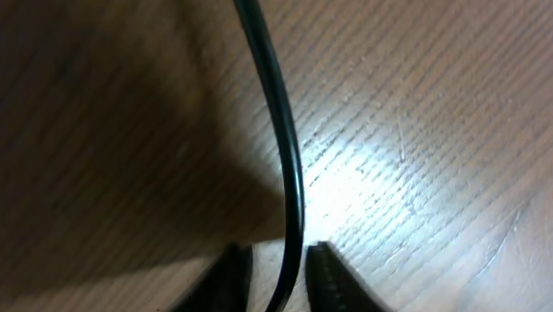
[request] Along the viewing direction, how far away is the surface at (348, 113)? Measure in cm. Reply in plain English.
[reply] Somewhere near 9.9 cm.
[request] The surface at (24, 61) is how far from the camera? Measure in cm. Reply in plain English.
[reply] I'd say 7.5 cm.
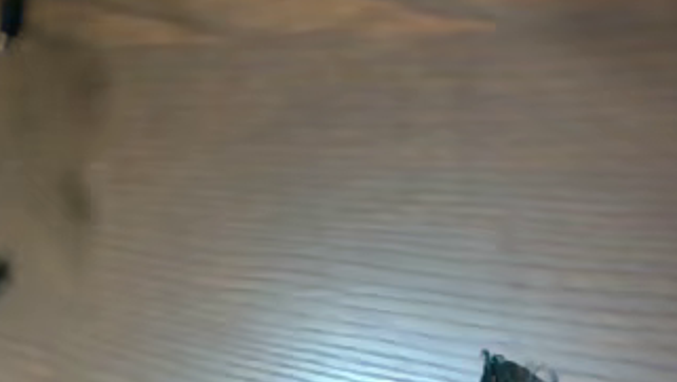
[request] Along the viewing direction, how far away is the surface at (178, 45)? Measure in cm. Reply in plain English.
[reply] Somewhere near 27.4 cm.
[request] The surface at (593, 180) is how far from the camera? Measure in cm. Reply in plain English.
[reply] I'd say 22.7 cm.
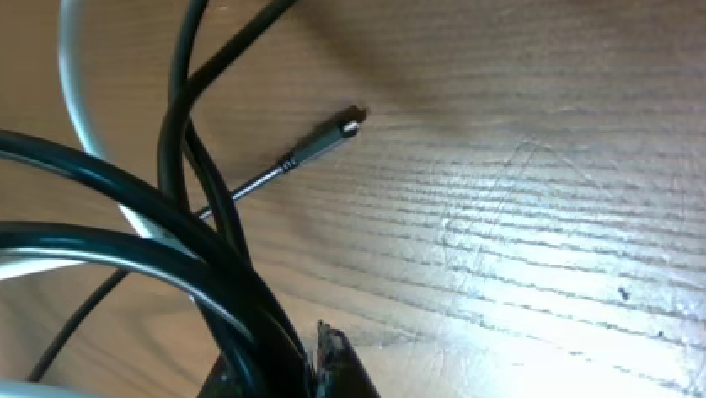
[request] Along the viewing direction, how far away is the surface at (354, 80)? Measure in cm. Reply in plain English.
[reply] Somewhere near 18.9 cm.
[request] The surface at (14, 297) is how far from the camera? Measure in cm. Reply in plain English.
[reply] I'd say 38.0 cm.
